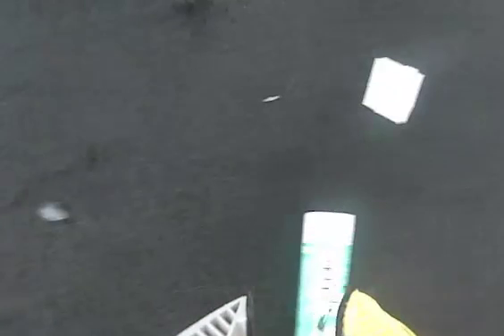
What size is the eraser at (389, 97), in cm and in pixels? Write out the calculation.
Actual size ≈ 2.6 cm
Edge pixels: (383, 116), (400, 64)
Size in the image = sqrt((400 - 383)^2 + (116 - 64)^2) = 55 px
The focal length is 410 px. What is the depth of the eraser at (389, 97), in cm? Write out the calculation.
Depth = focal length * actual size / size in the image = 410 * 2.6 / 55 = 19.4 cm
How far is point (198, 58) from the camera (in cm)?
16.7
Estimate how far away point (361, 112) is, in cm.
18.8
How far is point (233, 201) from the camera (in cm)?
18.0
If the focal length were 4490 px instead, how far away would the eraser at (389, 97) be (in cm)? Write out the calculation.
Depth = focal length * actual size / size in the image = 4490 * 2.6 / 55 = 212.3 cm
